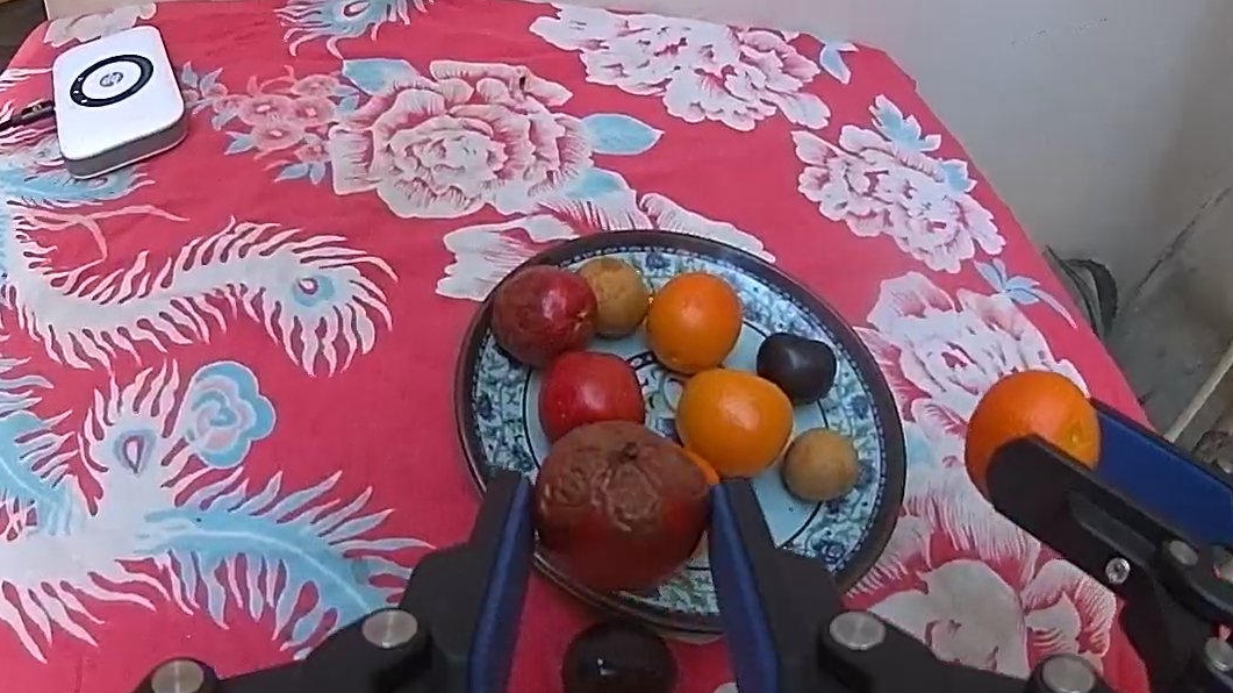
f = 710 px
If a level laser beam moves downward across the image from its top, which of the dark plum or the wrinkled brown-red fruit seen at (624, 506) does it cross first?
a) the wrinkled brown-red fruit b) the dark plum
b
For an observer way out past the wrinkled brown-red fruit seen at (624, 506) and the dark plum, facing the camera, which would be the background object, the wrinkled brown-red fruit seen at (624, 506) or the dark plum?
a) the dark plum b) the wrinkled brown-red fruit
b
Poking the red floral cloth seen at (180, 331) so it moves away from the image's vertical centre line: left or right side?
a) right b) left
a
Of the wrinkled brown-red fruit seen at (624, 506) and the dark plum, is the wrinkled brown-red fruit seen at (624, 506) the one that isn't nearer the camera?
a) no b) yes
a
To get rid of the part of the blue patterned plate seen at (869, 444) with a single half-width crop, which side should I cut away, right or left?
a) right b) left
a
